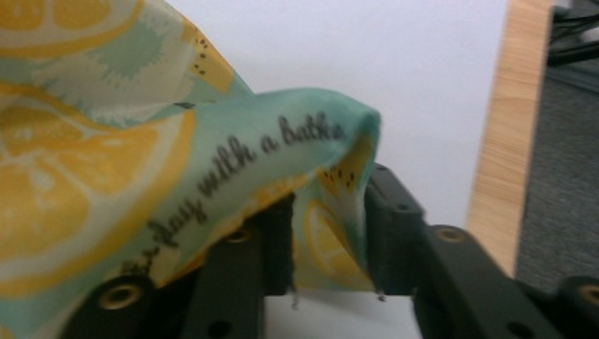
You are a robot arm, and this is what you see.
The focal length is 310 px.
Check if the surface at <572, 129> is closer to camera than the surface at <262, 182>.
=> No.
Please determine how far apart the surface at <195, 23> and the surface at <218, 160> are. Report lengths in mm. Leave out the unit.
=> 188
Depth reading at the surface at <481, 34>? Report lengths in mm. Leave out the unit.
=> 223
Using depth, how far is the surface at <530, 115> from the surface at <481, 34>? Report lengths in mm. Leave out the unit.
=> 68
